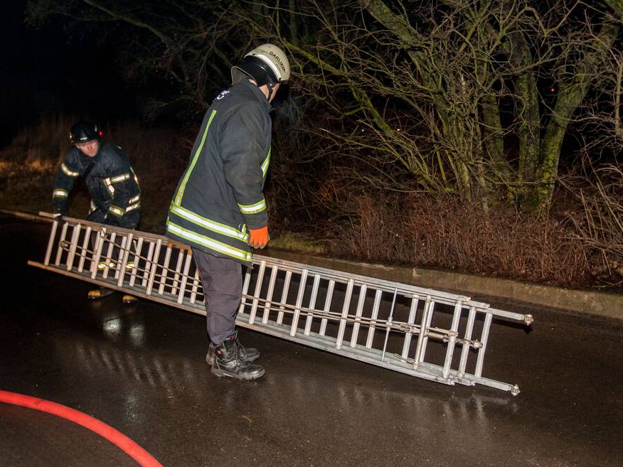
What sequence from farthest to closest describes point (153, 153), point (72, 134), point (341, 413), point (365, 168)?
point (153, 153), point (365, 168), point (72, 134), point (341, 413)

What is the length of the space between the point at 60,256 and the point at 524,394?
17.1 ft

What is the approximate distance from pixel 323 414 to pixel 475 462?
106cm

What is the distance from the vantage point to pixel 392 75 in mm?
7598

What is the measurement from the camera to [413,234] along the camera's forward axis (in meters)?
8.11

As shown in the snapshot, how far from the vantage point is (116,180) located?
23.1 ft

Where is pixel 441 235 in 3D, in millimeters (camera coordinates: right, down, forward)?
(1535, 25, 7658)

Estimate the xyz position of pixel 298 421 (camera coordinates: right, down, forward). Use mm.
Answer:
(-83, 1192, 4118)

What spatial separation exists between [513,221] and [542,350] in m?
2.47

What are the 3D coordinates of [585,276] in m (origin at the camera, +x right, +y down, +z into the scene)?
(2.79, 0.44, 6.54)

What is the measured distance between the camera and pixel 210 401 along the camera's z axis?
4.47 m

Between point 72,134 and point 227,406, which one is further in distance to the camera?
point 72,134

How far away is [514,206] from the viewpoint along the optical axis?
304 inches

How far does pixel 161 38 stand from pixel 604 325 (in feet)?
32.4

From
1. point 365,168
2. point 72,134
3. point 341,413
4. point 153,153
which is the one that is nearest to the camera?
point 341,413

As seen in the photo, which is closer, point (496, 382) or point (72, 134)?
point (496, 382)

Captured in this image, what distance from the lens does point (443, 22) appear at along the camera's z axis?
7075mm

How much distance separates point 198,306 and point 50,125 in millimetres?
16992

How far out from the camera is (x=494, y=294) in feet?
22.6

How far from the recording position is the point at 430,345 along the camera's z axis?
220 inches

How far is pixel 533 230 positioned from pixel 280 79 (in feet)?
12.6

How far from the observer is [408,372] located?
4.58 m
